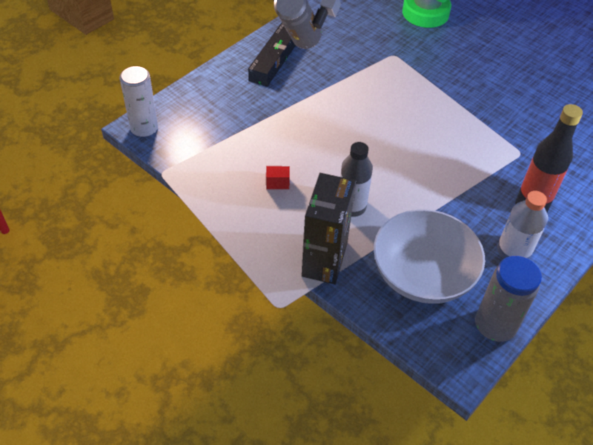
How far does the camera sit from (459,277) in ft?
3.967

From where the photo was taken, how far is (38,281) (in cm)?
225.1

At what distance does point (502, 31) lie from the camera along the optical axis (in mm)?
1642

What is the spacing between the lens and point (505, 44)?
1.612m

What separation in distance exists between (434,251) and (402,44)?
0.566m

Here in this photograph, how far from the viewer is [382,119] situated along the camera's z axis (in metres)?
1.454

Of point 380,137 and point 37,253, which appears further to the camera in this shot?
point 37,253

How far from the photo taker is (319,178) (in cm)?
113.4

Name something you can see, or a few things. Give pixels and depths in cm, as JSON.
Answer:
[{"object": "box", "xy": [327, 228], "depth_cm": 109.5}]

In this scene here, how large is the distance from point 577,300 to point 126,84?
5.219ft

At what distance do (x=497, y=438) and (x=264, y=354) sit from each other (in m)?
0.681

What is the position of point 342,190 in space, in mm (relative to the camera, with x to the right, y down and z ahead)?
(71, -49, 1120)

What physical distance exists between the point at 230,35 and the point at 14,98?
0.892 metres

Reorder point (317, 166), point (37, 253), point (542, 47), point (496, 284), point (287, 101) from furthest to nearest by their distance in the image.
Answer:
point (37, 253) > point (542, 47) > point (287, 101) > point (317, 166) > point (496, 284)

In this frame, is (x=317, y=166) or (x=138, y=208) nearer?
(x=317, y=166)

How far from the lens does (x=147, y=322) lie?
2.172 meters

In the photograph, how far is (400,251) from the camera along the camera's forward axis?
124.4cm

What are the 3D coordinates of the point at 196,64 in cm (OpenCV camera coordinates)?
(-40.0, -63.0, 290.9)
